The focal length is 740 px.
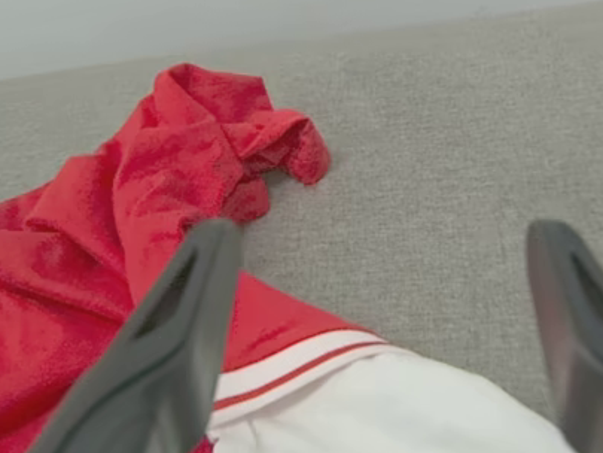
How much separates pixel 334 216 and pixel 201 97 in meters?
0.090

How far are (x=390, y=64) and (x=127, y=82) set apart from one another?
18.0cm

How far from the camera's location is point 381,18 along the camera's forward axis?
672 millimetres

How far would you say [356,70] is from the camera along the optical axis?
1.432ft

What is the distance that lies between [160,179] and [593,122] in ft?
0.674

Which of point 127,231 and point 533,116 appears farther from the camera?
point 533,116

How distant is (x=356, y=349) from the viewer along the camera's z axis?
24.0 centimetres

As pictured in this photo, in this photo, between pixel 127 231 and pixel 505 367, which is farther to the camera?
pixel 127 231

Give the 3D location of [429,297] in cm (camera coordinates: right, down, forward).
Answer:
(5.0, 2.8, 28.4)

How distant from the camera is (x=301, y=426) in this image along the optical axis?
0.232 meters

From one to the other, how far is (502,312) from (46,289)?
0.172 m

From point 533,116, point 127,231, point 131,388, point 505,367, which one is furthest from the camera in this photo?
point 533,116

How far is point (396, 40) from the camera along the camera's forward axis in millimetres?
471

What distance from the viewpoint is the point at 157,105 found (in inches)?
13.58

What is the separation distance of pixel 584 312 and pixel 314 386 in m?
0.160

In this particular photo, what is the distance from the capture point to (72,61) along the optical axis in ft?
2.510

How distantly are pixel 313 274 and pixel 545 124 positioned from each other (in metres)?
0.142

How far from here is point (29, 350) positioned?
270mm

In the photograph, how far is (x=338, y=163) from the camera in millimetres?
360

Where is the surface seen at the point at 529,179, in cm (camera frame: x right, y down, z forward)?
(10.3, -2.2, 32.1)

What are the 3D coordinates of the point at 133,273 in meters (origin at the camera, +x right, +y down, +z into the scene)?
(-0.061, 0.017, 0.273)

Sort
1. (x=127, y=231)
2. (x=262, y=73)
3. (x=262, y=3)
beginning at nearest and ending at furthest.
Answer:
1. (x=127, y=231)
2. (x=262, y=73)
3. (x=262, y=3)

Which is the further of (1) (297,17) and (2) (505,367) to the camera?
(1) (297,17)
